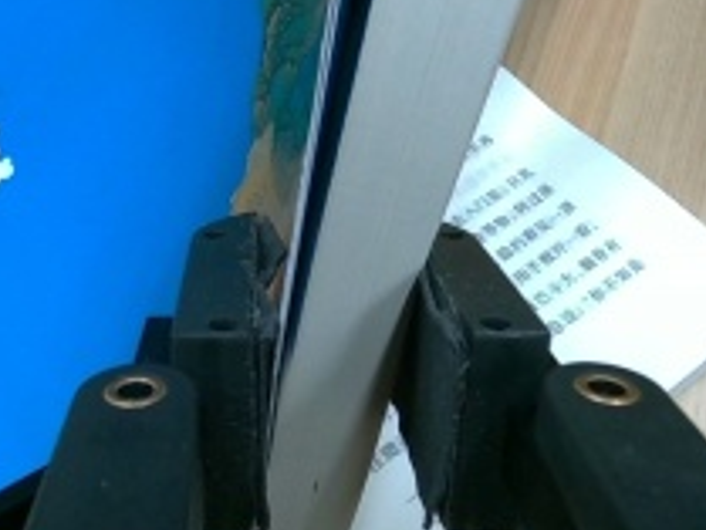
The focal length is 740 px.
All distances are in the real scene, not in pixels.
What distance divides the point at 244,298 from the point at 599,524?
43mm

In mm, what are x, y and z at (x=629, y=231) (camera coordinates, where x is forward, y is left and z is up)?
(190, -68, 8)

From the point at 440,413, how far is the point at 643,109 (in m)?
0.157

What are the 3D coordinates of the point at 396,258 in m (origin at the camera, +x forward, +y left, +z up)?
(0.086, -0.005, 0.001)

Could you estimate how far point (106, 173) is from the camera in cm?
16.7

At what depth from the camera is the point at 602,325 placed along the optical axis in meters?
0.175

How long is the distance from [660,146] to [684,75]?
0.028m

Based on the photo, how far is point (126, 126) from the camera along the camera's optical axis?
0.562 ft

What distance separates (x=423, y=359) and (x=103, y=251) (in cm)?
9.4

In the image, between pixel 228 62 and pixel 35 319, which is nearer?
pixel 35 319

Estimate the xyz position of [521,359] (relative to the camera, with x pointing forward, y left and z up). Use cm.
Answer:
(8.0, -1.8, -1.0)

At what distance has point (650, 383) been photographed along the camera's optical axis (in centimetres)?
7.8

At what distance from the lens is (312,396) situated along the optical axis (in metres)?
0.087

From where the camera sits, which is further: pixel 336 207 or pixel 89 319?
pixel 89 319

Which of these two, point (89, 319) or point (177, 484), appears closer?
point (177, 484)

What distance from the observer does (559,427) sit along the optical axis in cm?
7.1

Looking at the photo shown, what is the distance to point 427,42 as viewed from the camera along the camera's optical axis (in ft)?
0.242

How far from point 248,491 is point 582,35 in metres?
0.191

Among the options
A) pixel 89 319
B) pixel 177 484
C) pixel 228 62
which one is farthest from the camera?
pixel 228 62

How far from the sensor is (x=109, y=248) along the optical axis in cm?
15.7

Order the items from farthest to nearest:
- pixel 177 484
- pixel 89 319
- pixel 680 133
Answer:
pixel 680 133 → pixel 89 319 → pixel 177 484

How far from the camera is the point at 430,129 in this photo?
0.079m

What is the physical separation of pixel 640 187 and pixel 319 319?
0.139 m
